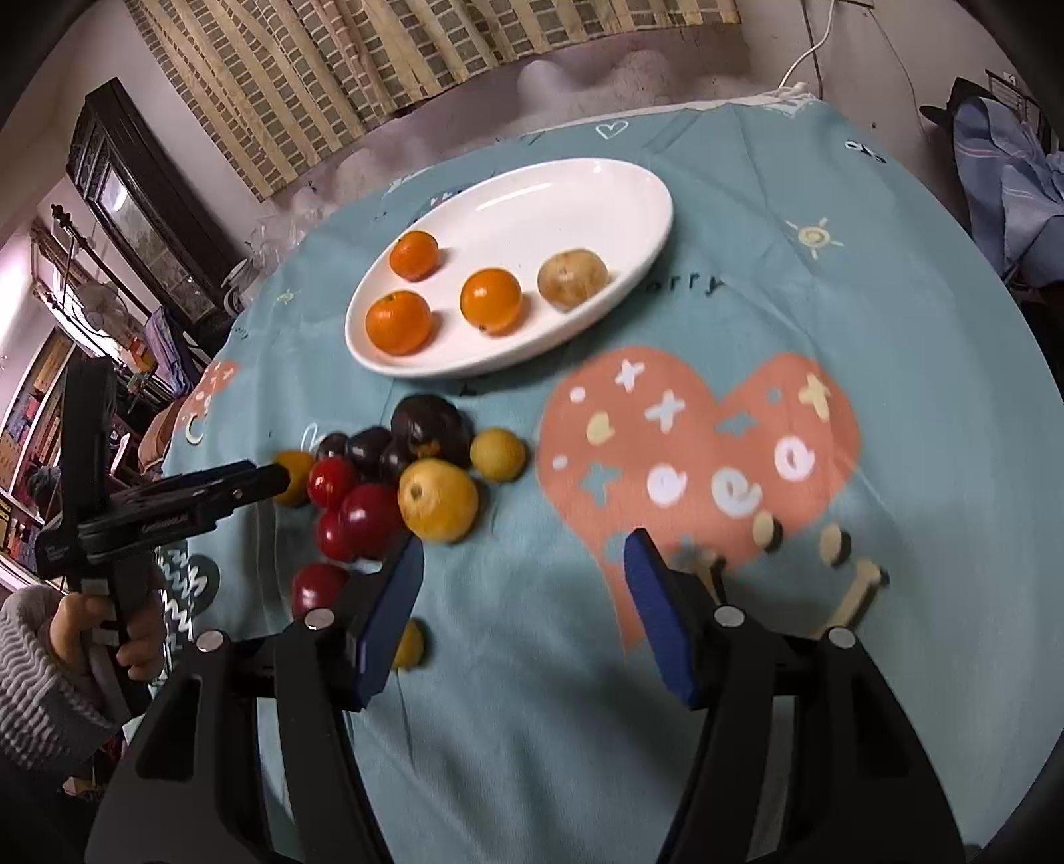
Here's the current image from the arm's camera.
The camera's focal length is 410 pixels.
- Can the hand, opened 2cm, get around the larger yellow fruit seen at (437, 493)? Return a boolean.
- False
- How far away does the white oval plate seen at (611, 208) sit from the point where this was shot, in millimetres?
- About 272mm.
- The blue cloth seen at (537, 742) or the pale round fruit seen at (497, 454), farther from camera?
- The pale round fruit.
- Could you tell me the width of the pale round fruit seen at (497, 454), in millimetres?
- About 26mm.
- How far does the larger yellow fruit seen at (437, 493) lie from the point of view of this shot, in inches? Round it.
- About 7in.
